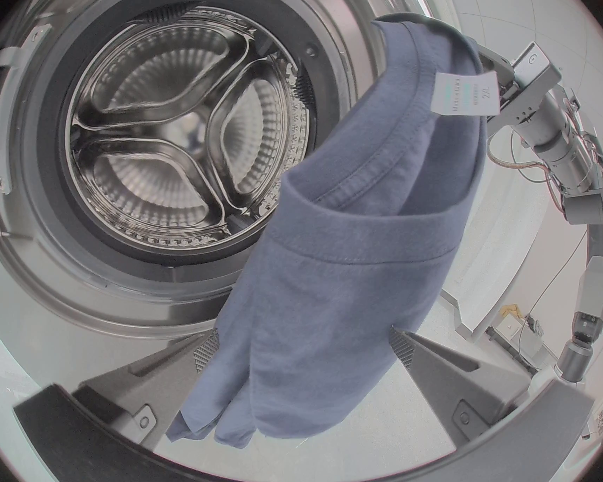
### Give the depth of pixel (154, 315) relative to the camera.
162 millimetres

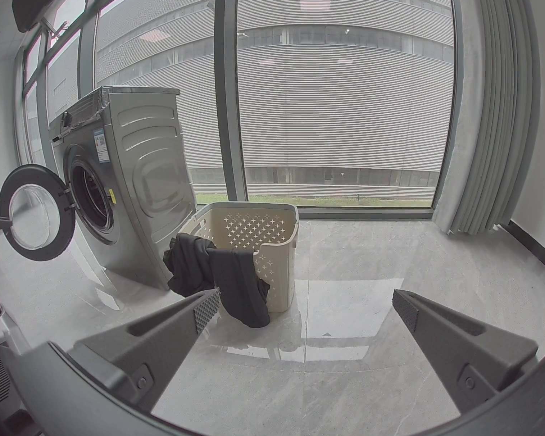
### Give the depth of pixel (378, 335) relative to the camera.
537 millimetres

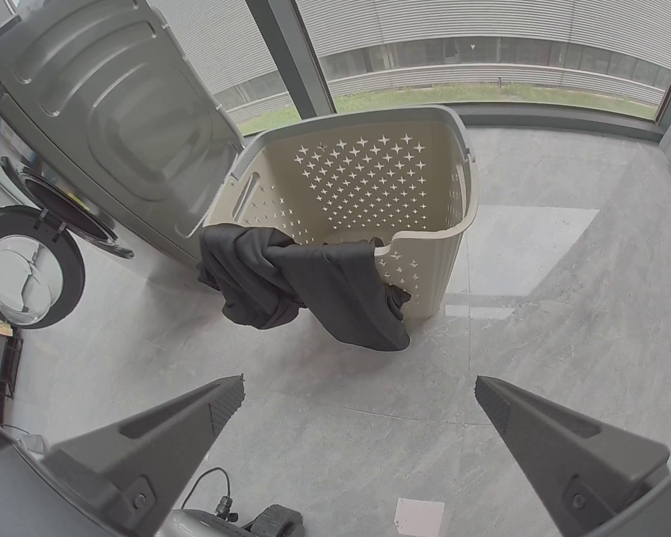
### Give the depth of pixel (432, 364) relative to the camera.
481 millimetres

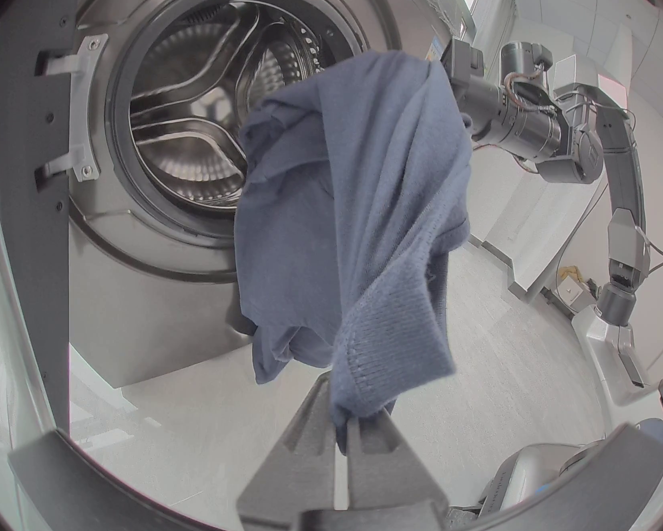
### Give the depth of pixel (201, 106) relative to the camera.
322 millimetres

